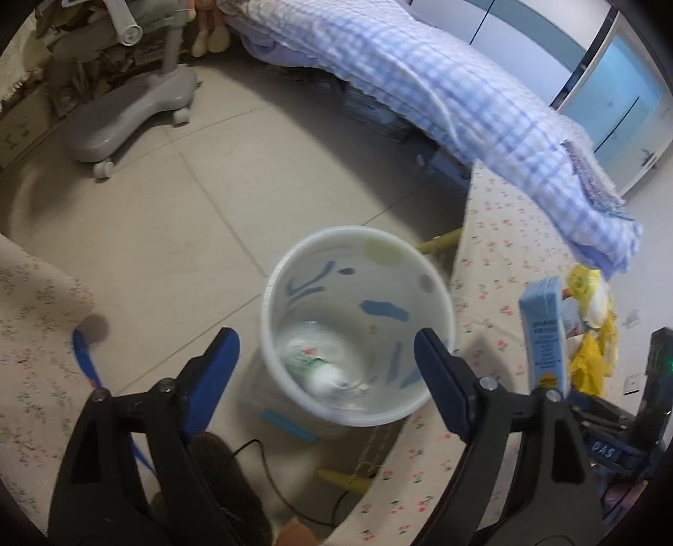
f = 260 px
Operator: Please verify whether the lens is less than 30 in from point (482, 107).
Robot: Yep.
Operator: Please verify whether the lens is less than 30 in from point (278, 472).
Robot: Yep.
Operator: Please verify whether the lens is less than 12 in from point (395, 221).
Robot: Nope.
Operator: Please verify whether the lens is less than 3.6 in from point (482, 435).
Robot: Yep.
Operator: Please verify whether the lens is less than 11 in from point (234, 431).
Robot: Nope.
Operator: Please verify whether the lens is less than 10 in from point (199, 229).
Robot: Nope.
